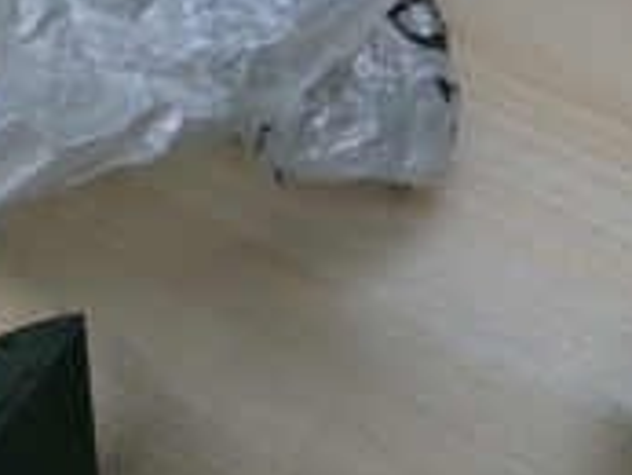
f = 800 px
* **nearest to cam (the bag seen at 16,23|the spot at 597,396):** the bag seen at 16,23
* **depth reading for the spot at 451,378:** 4 in
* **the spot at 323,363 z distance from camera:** 4 in
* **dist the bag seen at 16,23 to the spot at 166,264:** 2 in
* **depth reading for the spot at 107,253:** 5 in
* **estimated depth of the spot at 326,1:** 3 in
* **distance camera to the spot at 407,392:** 4 in
